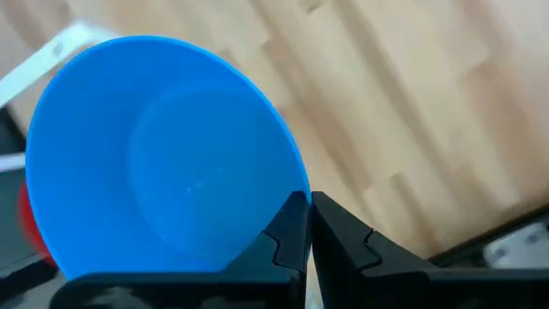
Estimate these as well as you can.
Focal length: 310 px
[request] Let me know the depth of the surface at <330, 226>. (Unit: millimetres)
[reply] About 79 mm from the camera.
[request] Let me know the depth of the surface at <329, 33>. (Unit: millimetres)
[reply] About 306 mm from the camera.
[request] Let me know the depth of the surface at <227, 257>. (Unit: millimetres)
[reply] About 153 mm from the camera.
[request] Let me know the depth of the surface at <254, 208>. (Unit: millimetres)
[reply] About 147 mm from the camera.
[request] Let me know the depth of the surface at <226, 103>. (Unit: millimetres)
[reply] About 140 mm from the camera.
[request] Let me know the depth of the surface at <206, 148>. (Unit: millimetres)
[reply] About 150 mm from the camera.
